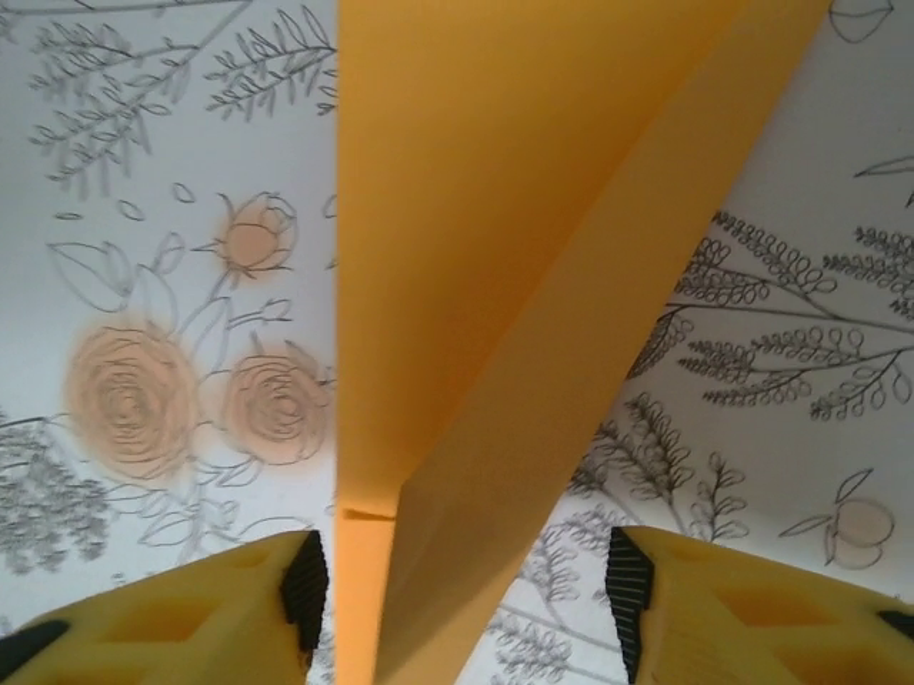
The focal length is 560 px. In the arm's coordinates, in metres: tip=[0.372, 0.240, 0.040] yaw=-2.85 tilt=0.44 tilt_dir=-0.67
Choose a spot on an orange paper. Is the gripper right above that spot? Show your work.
Orange paper: pixel (493, 117)
Where the gripper would land: (477, 537)
Gap right in the picture ≈ 0.001 m
Gap up in the picture ≈ 0.077 m
Picture right, in the arm's axes = (cos(yaw), sin(yaw)) = (cos(-2.85), sin(-2.85)) = (-0.958, -0.287)
Picture up, in the arm's axes = (-sin(yaw), cos(yaw)) = (0.287, -0.958)
Move = gap right · picture right + gap up · picture up = 0.001 · (-0.958, -0.287) + 0.077 · (0.287, -0.958) = (0.021, -0.074) m
Target = tip + move = (0.372, 0.240) + (0.021, -0.074) = (0.393, 0.166) m
Distance to move = √(0.021² + (-0.074)²) = 0.077 m
Lined up (within 0.02 m)? 0.077 ≥ 0.02, so no
